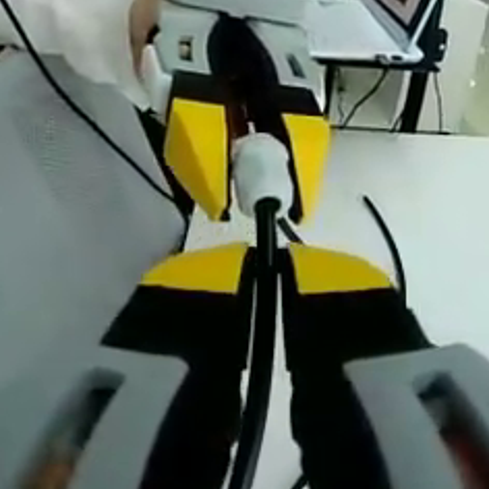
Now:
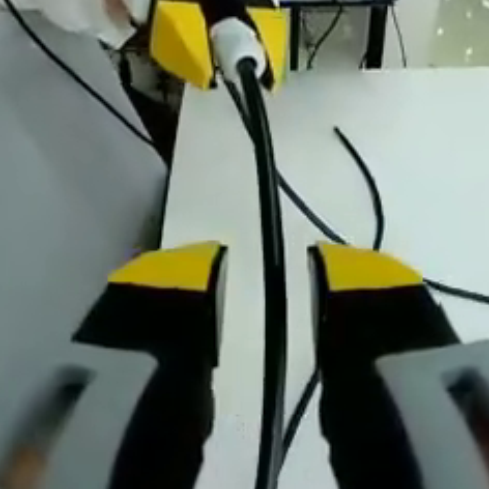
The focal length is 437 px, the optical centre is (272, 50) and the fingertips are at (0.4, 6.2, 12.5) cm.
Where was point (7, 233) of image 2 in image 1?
[7, 286]
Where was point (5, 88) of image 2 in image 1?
[20, 132]
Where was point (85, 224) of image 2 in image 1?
[93, 281]
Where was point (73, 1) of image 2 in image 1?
[99, 53]
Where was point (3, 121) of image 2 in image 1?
[16, 166]
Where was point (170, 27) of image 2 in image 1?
[185, 140]
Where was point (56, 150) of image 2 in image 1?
[69, 203]
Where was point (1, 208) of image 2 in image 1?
[3, 261]
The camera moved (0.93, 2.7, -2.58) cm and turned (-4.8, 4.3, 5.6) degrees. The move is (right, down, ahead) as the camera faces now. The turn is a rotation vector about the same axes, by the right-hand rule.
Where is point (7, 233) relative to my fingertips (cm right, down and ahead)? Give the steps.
In image 1: (7, 286)
Lens distortion: too large to triangulate
Depth by eye ≈ 23.6 cm
Right of the camera ≈ -17.9 cm
Down from the camera ≈ 12.3 cm
Offset = (right, down, depth) - fingertips = (-17.9, 12.3, 23.6) - (0.4, 6.2, 12.5) = (-18.3, 6.1, 11.1) cm
Between the fingers? no
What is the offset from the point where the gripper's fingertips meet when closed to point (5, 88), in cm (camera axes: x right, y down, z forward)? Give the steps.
In image 1: (20, 132)
Lens distortion: too large to triangulate
Depth by eye ≈ 28.4 cm
Right of the camera ≈ -20.2 cm
Down from the camera ≈ 2.8 cm
Offset = (right, down, depth) - fingertips = (-20.2, 2.8, 28.4) - (0.4, 6.2, 12.5) = (-20.6, -3.4, 15.9) cm
Between the fingers? no
